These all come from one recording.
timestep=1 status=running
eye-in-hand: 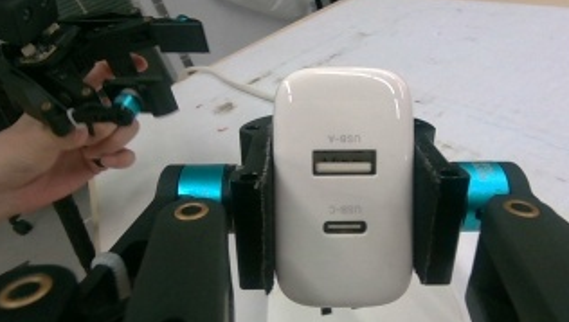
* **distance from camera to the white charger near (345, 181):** 4 inches
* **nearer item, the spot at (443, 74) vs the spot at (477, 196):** the spot at (477, 196)
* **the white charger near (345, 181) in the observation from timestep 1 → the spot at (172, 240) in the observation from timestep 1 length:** 2 inches
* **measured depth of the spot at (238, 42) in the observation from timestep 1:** 80 inches
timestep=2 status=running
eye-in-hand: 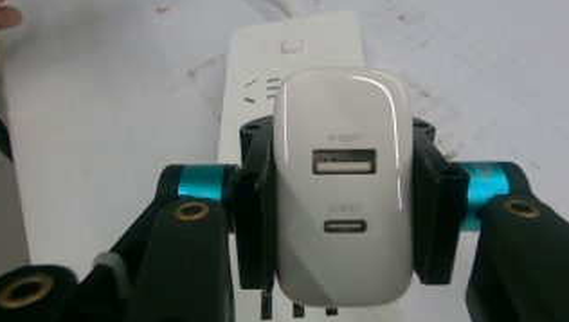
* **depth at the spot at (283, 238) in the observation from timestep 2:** 4 inches
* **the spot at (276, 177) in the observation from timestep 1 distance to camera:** 4 inches
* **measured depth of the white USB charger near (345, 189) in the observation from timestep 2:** 4 inches
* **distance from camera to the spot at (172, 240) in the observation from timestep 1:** 3 inches
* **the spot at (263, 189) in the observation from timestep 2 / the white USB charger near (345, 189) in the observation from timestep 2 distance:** 1 inch
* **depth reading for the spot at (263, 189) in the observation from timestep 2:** 3 inches
